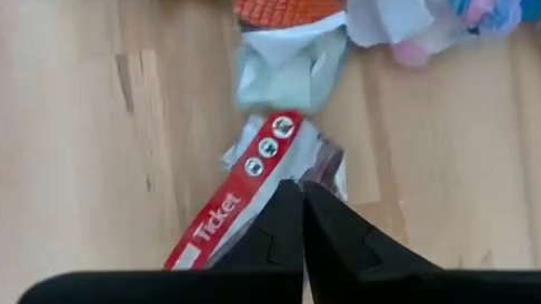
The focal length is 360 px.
Question: Estimate how far from the lens pixel (43, 72) is. Answer in centimetres.
Answer: 15.7 centimetres.

Question: I'm trying to figure out if the red-and-white wrapper located at (283, 57) or pixel (218, 178) is closer to the camera. Which?
Answer: The red-and-white wrapper located at (283, 57).

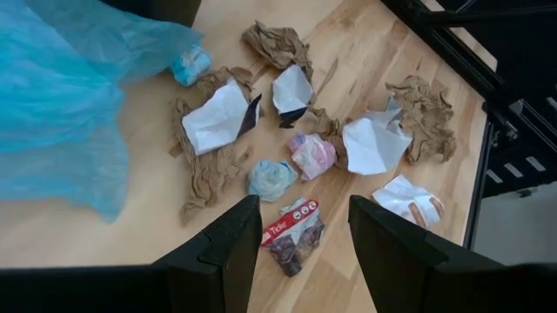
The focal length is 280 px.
Question: Estimate how far from the lens the red-labelled wrapper located at (291, 234) is. Answer in centimetres.
Answer: 28.6 centimetres.

Question: I'm trying to figure out if pixel (76, 216) or pixel (405, 291) is closer to the camera. Which?
Answer: Pixel (405, 291).

